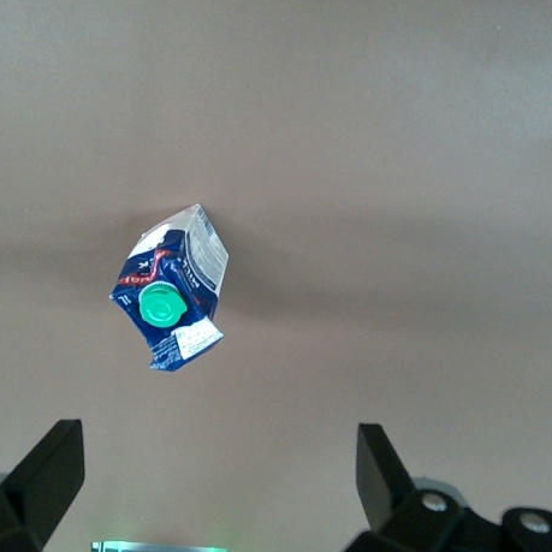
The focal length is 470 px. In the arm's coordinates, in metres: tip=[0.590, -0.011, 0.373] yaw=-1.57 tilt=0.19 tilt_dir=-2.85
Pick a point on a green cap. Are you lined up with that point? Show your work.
Green cap: at (162, 306)
Where the gripper would land: (223, 222)
Gap right in the image ≈ -0.046 m
Gap up in the image ≈ -0.026 m
Image right, in the arm's axes = (cos(yaw), sin(yaw)) = (cos(-1.57), sin(-1.57)) = (0.001, -1.000)
Image up, in the arm's axes = (-sin(yaw), cos(yaw)) = (1.000, 0.001)
Move = gap right × image right + gap up × image up = -0.046 × (0.001, -1.000) + (-0.026) × (1.000, 0.001) = (-0.026, 0.046) m
New position = tip + move = (0.590, -0.011) + (-0.026, 0.046) = (0.564, 0.035) m
Distance to move = √((-0.026)² + 0.046²) = 0.053 m
Lined up (within 0.02 m)? 0.053 ≥ 0.02, so no
